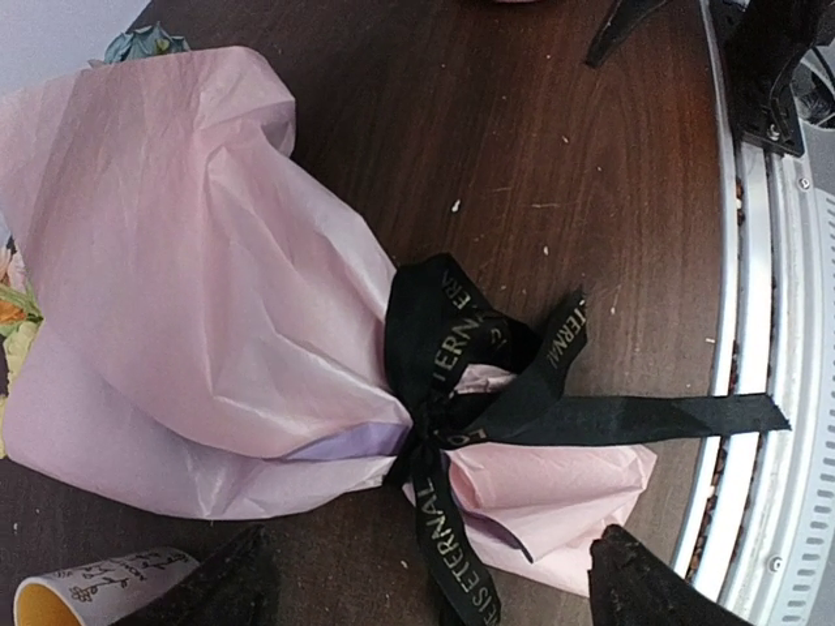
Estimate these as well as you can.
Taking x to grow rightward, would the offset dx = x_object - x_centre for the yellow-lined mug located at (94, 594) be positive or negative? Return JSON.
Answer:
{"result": "negative"}
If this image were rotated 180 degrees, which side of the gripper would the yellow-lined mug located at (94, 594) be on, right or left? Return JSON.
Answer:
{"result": "right"}
